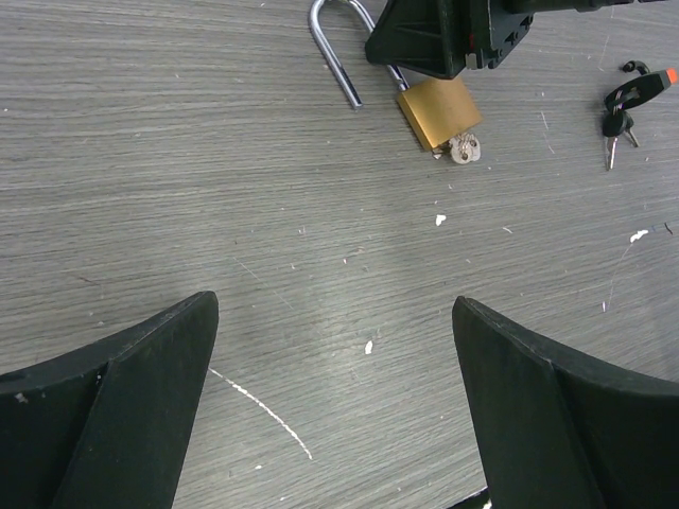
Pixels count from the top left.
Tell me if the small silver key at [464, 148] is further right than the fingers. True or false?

true

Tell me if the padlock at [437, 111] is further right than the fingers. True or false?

true

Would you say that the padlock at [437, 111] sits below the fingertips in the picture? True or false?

False.

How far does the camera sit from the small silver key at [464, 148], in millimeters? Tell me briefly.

Somewhere near 306 mm.

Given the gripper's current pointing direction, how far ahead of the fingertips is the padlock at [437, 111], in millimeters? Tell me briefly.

Close to 181 mm.

